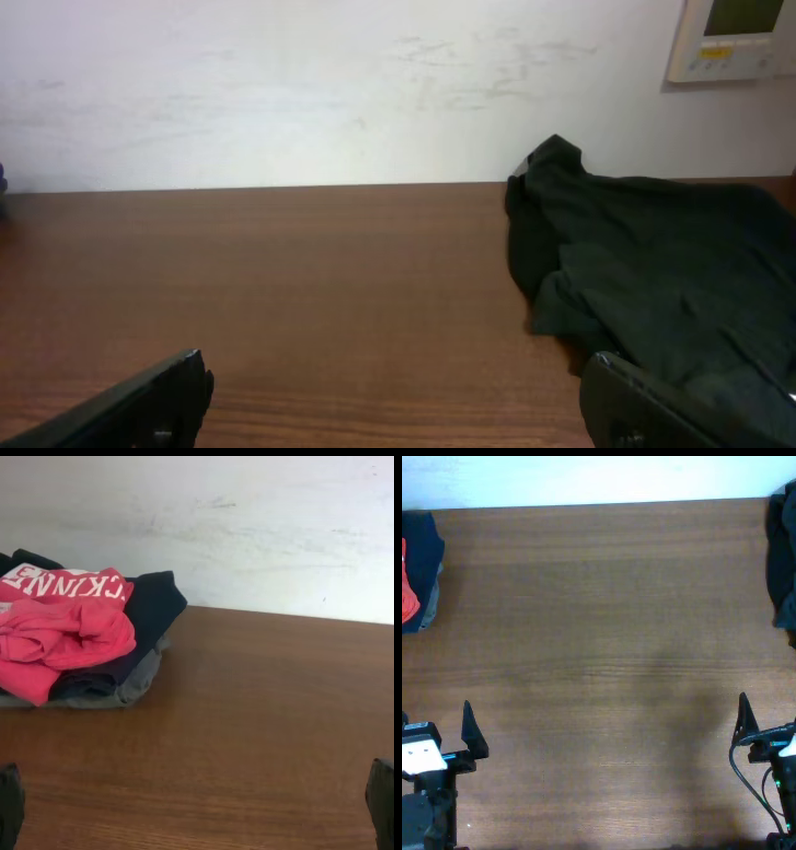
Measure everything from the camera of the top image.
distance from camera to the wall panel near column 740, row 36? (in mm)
Maybe 486 millimeters.
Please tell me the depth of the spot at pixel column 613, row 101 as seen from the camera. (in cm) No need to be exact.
Looks like 55 centimeters.
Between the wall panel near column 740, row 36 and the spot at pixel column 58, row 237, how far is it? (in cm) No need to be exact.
About 90 centimeters, straight-line.
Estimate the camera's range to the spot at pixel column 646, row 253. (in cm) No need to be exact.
40 centimeters or so.
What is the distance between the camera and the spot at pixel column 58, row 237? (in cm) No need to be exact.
About 53 centimeters from the camera.
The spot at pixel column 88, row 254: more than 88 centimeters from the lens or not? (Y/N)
N.
